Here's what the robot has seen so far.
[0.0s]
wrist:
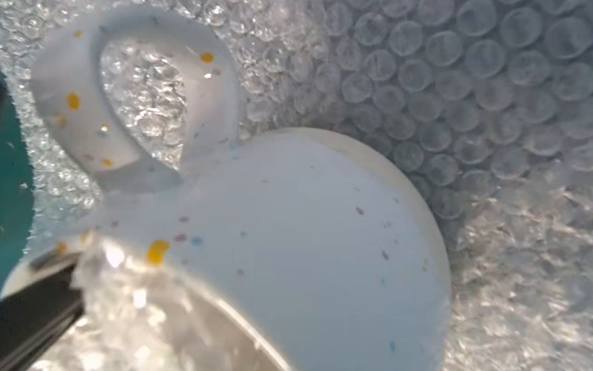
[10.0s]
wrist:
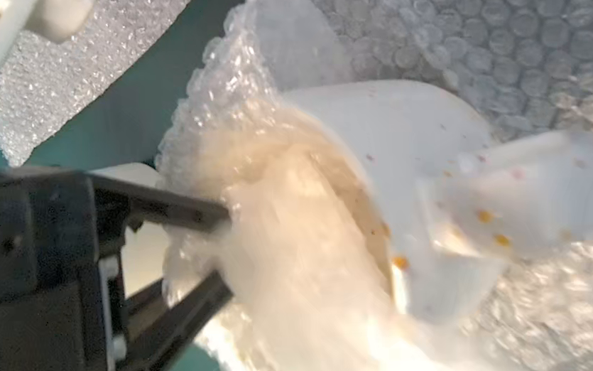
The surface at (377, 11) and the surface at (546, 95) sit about seven centimetres from each other.
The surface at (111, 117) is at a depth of thirty-two centimetres.
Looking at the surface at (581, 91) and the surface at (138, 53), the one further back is the surface at (138, 53).
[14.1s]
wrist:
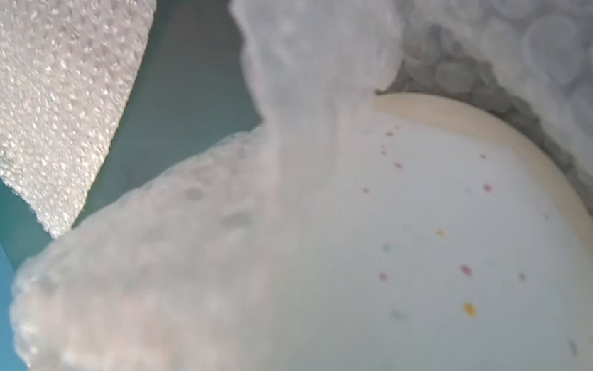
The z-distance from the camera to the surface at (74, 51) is twenty-three centimetres.
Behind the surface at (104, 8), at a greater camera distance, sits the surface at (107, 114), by three centimetres.
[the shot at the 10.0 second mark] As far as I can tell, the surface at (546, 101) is eighteen centimetres from the camera.
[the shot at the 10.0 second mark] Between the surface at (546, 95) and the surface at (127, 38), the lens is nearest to the surface at (546, 95).
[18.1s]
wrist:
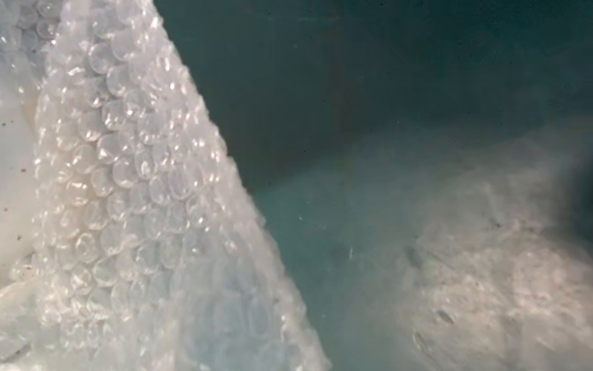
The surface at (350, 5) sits thirteen centimetres from the camera.
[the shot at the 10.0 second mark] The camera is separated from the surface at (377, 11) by twenty-one centimetres.
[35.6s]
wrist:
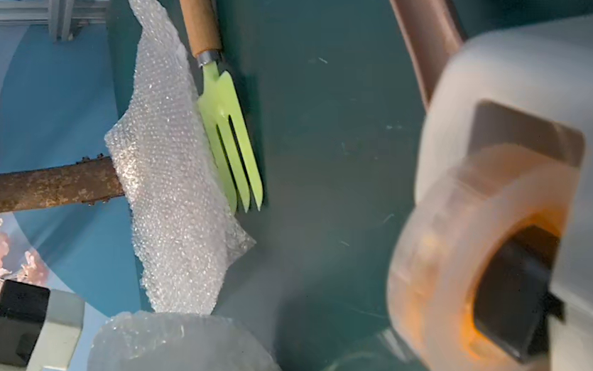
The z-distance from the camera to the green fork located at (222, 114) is thirty-three centimetres.
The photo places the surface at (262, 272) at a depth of thirty-three centimetres.
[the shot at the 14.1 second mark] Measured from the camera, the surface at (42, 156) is thirty-one centimetres away.
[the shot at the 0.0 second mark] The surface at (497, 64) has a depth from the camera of thirteen centimetres.
